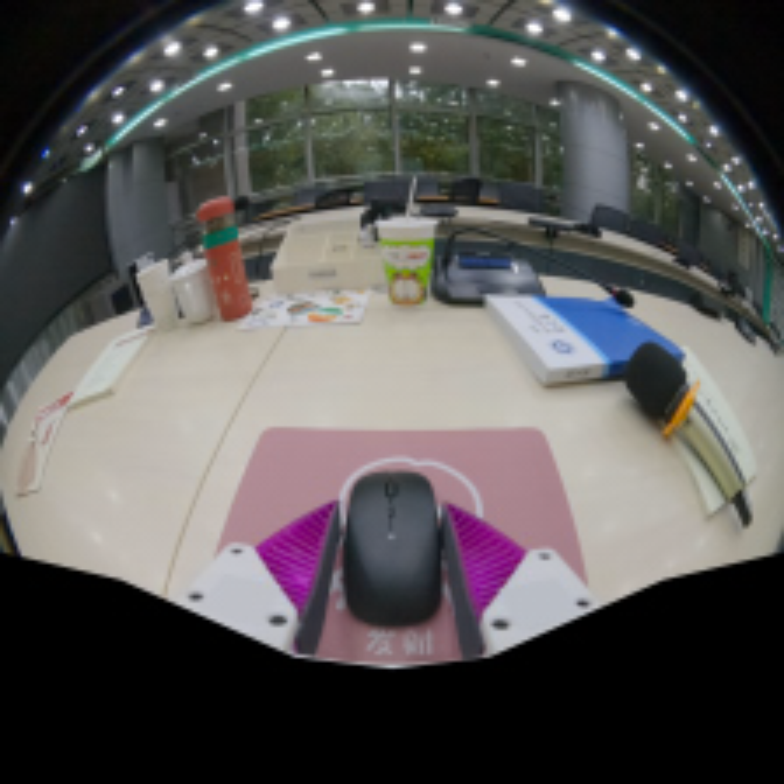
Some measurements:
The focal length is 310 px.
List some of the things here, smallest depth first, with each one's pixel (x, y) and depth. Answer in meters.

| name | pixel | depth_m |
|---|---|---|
| pink mouse pad | [505, 477] | 0.221 |
| blue and white box | [561, 341] | 0.333 |
| green and white cup | [407, 246] | 0.393 |
| white cup | [155, 285] | 0.428 |
| white cup | [194, 292] | 0.437 |
| red bottle | [229, 281] | 0.444 |
| black conference microphone base | [449, 292] | 0.467 |
| white paper | [323, 306] | 0.492 |
| beige box | [320, 253] | 0.550 |

